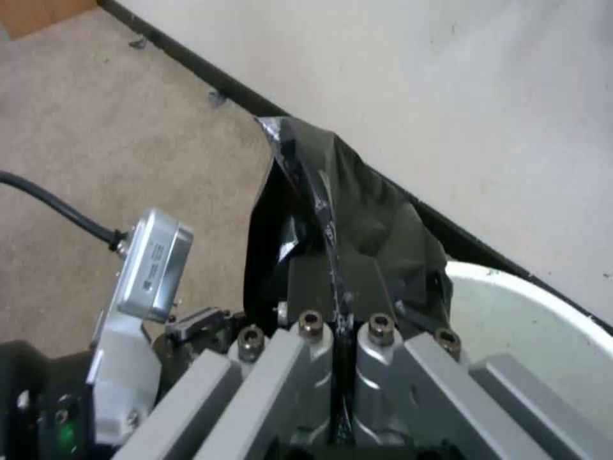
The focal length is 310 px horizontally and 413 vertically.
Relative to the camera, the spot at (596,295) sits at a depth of 45.2 cm.
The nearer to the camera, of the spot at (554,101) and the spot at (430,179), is the spot at (554,101).
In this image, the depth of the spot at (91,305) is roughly 62.9 cm.
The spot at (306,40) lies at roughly 60.6 cm from the camera.
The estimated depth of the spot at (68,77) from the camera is 103.9 cm.
